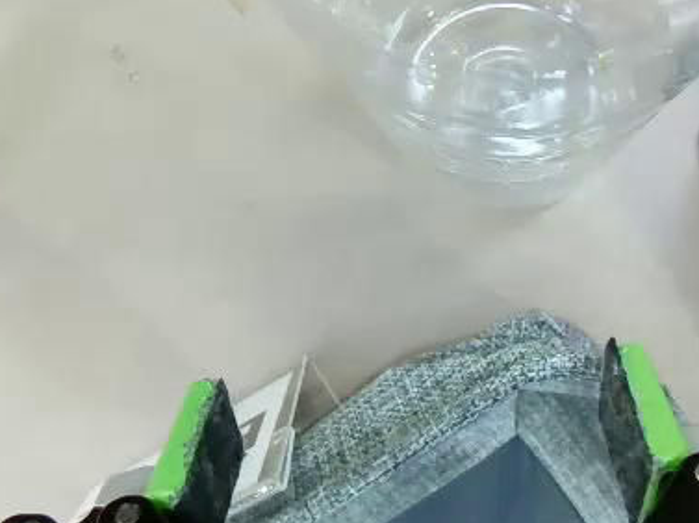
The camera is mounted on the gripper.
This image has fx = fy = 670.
[request] Find which of the point at (19, 97) and the point at (518, 249) lies farther from the camera. Tell me briefly.
[reply] Probably the point at (19, 97).
[request] Distance of the point at (271, 30) from the lens (cm)? Tell me briefly.
[reply] 26 cm, roughly.
[request] Would you say the point at (662, 420) or the point at (356, 308) is farther from the camera? Answer in a sentence.
[reply] I think the point at (356, 308).
